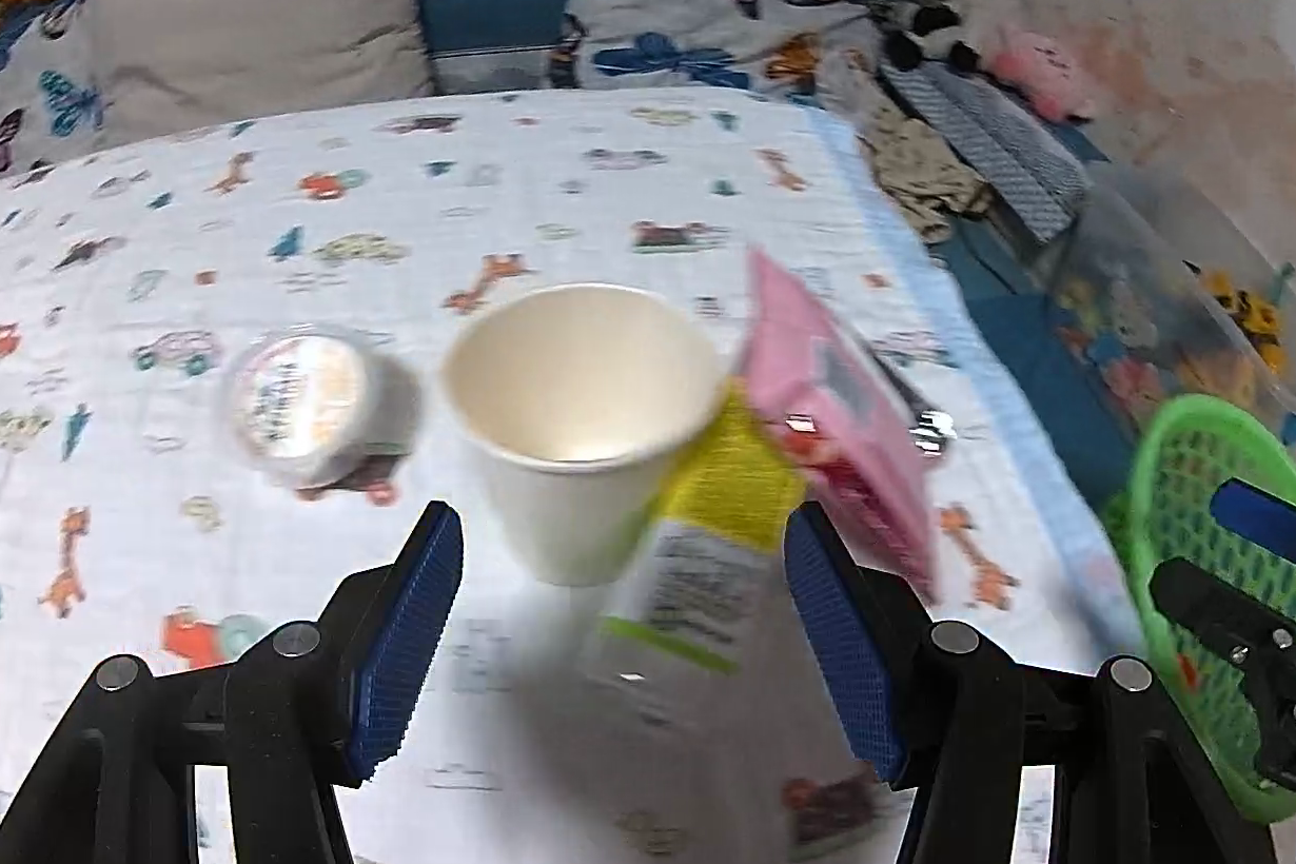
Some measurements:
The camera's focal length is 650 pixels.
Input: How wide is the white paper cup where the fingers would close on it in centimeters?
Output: About 6.9 centimeters
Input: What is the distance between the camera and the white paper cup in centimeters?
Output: About 20.8 centimeters
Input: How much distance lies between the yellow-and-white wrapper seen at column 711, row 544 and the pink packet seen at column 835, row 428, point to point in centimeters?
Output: About 4.8 centimeters
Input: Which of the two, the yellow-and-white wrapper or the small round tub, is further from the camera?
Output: The small round tub
